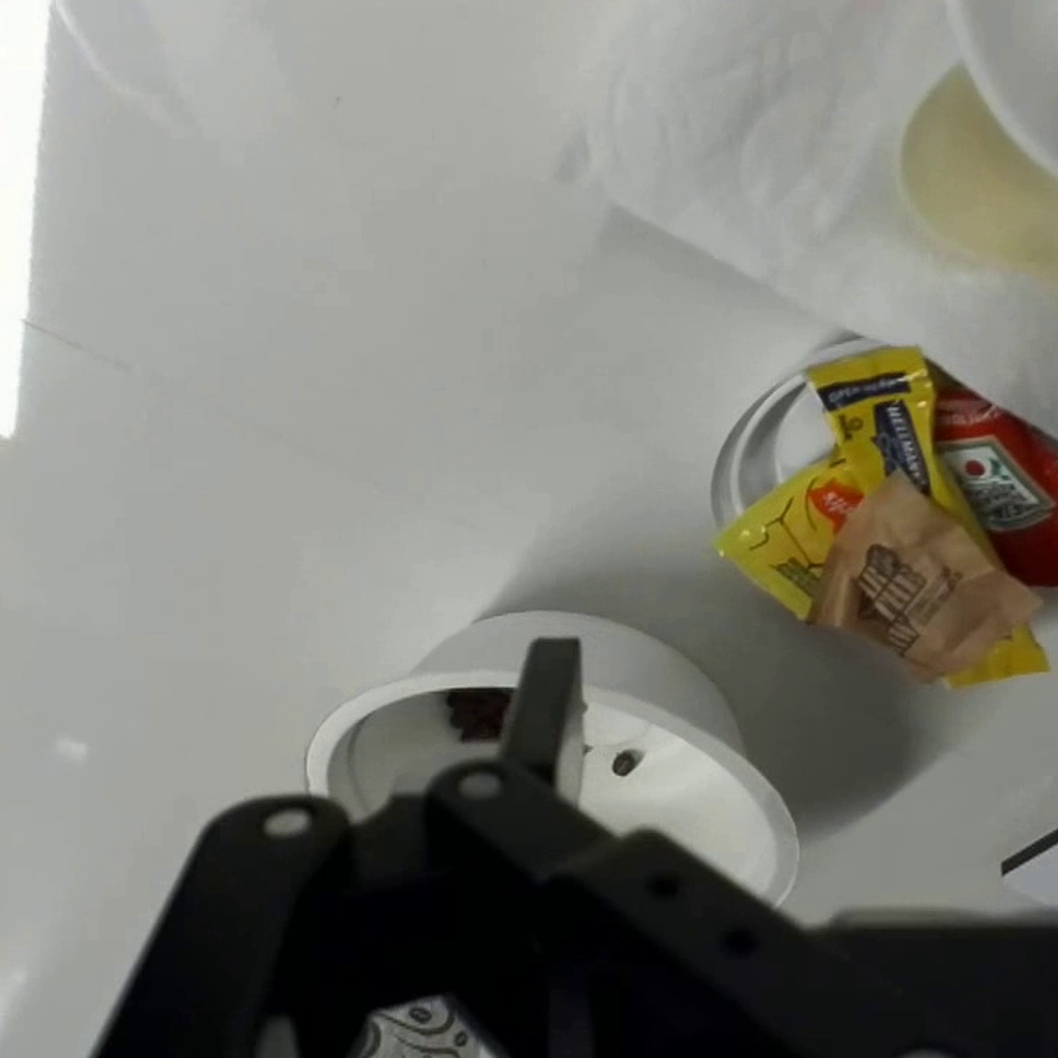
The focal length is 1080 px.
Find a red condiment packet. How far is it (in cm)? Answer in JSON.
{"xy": [1002, 465], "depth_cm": 26.0}
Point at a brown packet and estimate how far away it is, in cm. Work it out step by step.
Location: (911, 585)
Edges: (839, 530), (980, 659)
Apparent size = sqrt((980 - 839)^2 + (659 - 530)^2) = 191 px
Real size: about 4.9 cm
Depth = focal length * real size / apparent size = 1080 * 4.9 / 191 = 27.7 cm
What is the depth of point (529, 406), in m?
0.292
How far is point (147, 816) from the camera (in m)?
0.477
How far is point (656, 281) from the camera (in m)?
0.261
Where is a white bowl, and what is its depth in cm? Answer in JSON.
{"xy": [697, 795], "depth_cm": 37.8}
